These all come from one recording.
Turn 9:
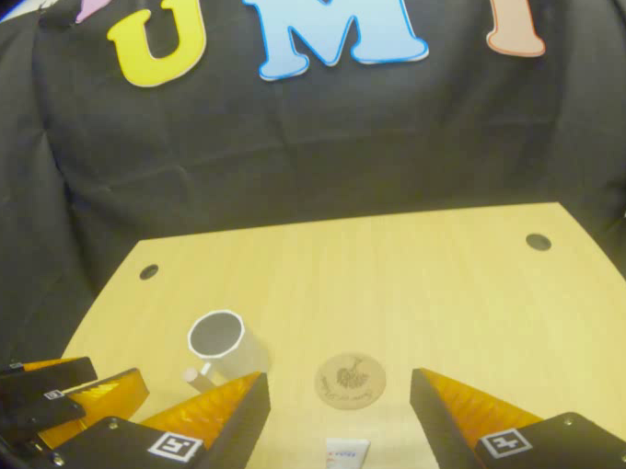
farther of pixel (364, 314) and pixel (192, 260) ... pixel (192, 260)
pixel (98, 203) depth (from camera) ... 0.829 meters
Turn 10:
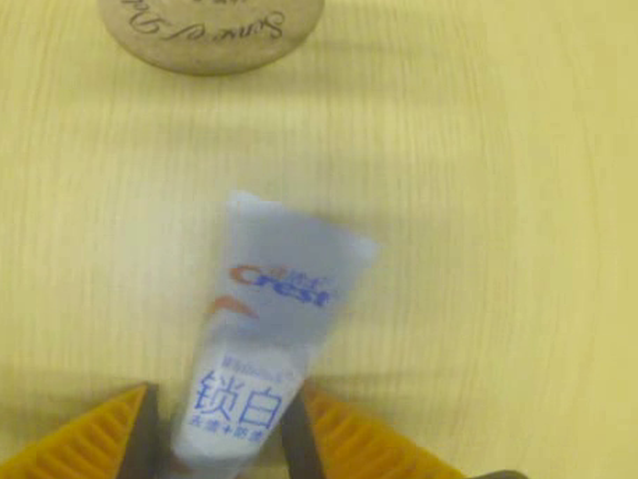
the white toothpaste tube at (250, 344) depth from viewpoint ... 0.122 meters
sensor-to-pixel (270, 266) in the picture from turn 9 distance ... 0.581 meters
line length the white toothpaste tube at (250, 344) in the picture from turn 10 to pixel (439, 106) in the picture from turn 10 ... 0.121 meters
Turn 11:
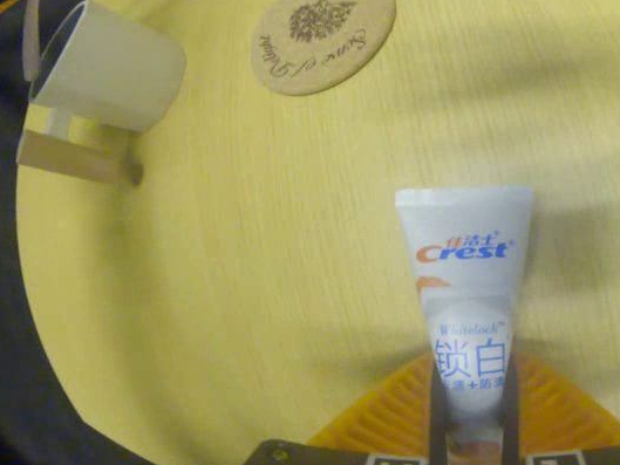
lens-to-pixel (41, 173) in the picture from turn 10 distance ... 0.137 meters
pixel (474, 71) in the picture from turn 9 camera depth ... 0.475 meters
